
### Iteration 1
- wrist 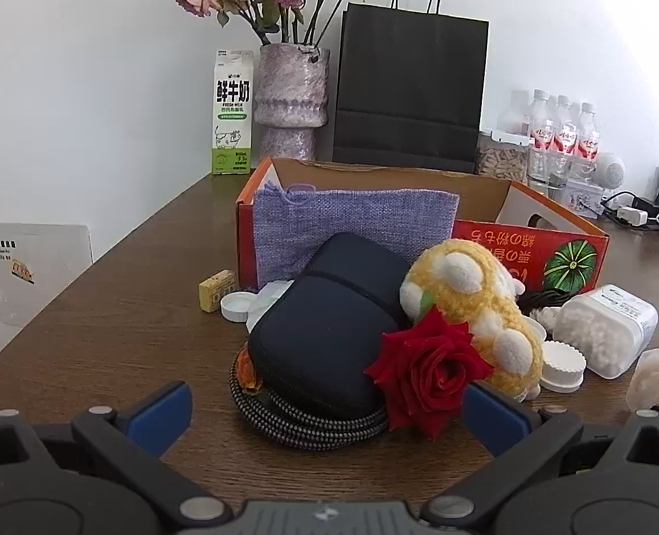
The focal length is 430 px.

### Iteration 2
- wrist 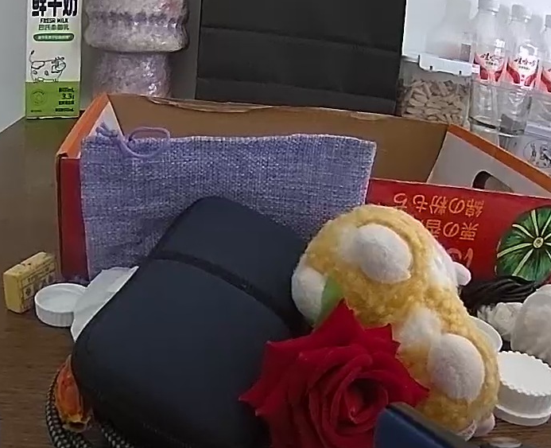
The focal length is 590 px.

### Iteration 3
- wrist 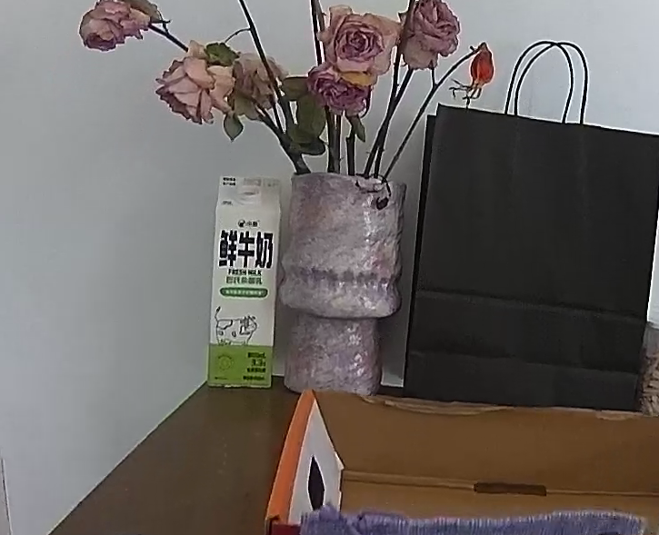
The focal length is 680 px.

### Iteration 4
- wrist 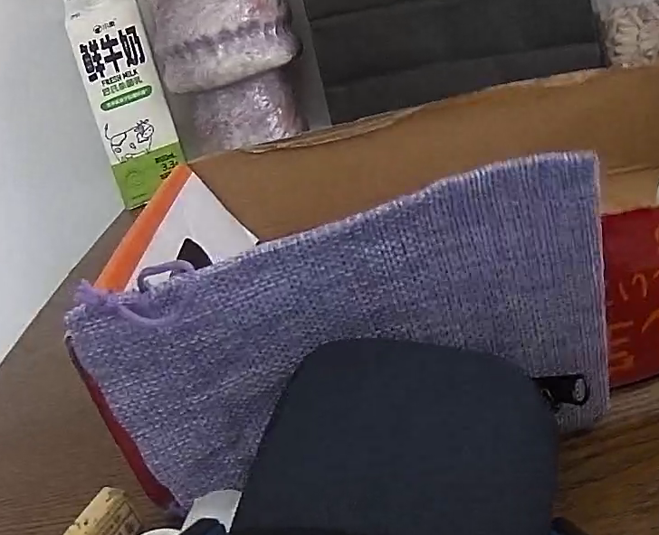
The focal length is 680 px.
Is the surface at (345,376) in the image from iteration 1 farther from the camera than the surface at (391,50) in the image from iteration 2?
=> no
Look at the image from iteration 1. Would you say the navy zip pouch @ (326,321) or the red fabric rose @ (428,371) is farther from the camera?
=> the navy zip pouch
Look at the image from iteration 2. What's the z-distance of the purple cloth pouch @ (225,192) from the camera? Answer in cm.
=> ~29.1 centimeters
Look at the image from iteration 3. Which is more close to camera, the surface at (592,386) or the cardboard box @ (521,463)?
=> the cardboard box @ (521,463)
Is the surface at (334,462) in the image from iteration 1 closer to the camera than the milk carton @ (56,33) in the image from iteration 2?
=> yes
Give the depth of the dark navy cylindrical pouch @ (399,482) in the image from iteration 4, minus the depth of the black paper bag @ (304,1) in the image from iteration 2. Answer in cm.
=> -56.6 centimeters
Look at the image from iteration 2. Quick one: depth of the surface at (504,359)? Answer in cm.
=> ~26.5 centimeters
